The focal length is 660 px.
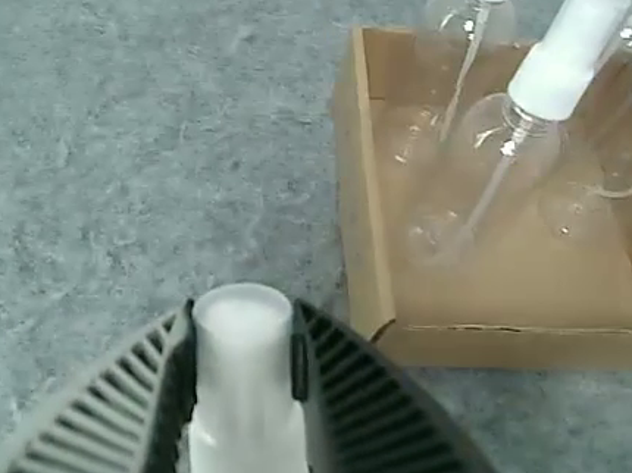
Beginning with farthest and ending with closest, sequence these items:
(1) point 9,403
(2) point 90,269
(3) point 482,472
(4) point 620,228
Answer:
(4) point 620,228
(2) point 90,269
(1) point 9,403
(3) point 482,472

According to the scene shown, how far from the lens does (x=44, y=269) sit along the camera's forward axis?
11.24 inches

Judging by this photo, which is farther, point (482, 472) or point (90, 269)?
point (90, 269)

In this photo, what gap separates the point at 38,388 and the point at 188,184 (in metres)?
0.114

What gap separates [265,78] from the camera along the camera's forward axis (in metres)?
0.361

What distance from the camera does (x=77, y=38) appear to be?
359mm

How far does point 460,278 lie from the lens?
12.20 inches

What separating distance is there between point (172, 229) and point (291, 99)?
0.103m

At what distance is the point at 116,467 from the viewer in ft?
0.279

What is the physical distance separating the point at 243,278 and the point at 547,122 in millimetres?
142

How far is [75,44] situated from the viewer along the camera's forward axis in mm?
357

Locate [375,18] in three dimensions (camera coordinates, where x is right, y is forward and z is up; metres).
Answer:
(0.036, 0.399, 0.131)

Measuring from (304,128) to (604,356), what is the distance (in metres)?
0.176

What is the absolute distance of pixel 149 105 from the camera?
341mm

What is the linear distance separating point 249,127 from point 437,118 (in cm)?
9.9

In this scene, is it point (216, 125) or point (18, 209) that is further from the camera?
point (216, 125)

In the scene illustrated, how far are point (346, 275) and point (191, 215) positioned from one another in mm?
78

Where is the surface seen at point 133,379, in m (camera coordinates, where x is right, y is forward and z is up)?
(-0.028, 0.102, -0.022)

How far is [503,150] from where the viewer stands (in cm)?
24.1

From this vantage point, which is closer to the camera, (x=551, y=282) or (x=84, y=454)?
(x=84, y=454)

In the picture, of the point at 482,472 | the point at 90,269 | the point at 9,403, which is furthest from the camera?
the point at 90,269

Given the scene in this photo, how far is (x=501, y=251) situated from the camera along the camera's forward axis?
320 mm

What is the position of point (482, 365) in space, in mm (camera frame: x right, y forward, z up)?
(69, 280, -54)
